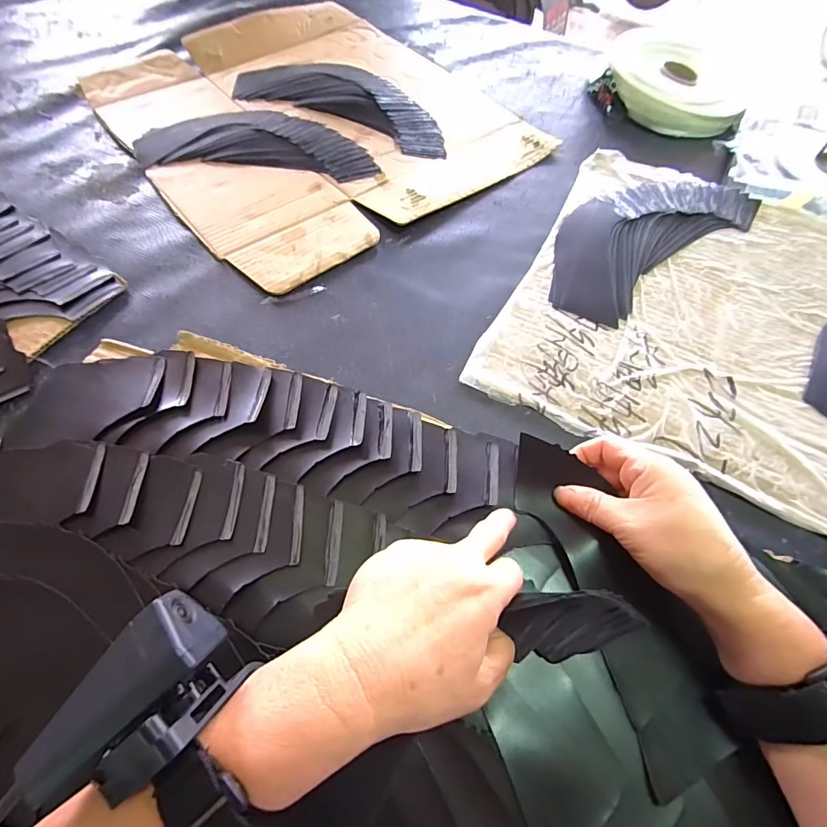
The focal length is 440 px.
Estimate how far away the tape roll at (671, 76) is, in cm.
56.4
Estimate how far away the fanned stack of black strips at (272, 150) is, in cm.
50.2
